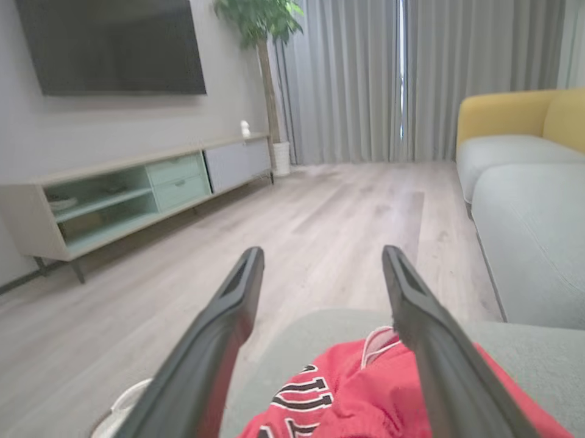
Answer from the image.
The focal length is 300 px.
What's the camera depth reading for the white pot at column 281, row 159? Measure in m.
3.34

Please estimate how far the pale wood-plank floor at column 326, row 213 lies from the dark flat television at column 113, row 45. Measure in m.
1.65

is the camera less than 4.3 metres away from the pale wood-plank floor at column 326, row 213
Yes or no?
Yes.

